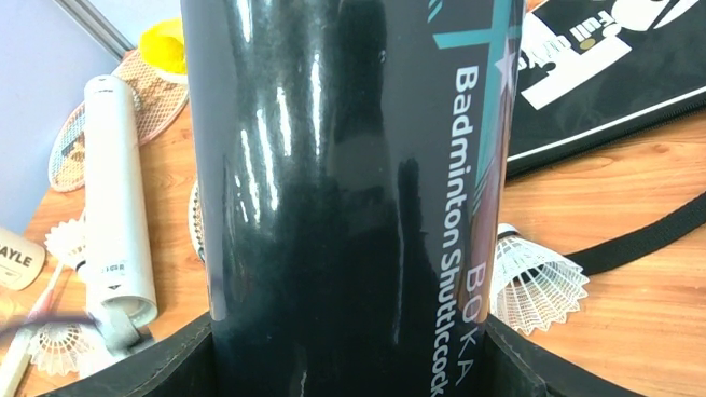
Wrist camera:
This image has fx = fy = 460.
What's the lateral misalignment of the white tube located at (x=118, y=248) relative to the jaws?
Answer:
Left 23.4 centimeters
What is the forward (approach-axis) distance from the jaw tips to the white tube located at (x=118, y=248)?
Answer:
About 23.1 centimeters
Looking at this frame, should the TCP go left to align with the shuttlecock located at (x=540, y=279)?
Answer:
No
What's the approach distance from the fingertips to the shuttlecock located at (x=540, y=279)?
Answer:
About 11.0 centimeters
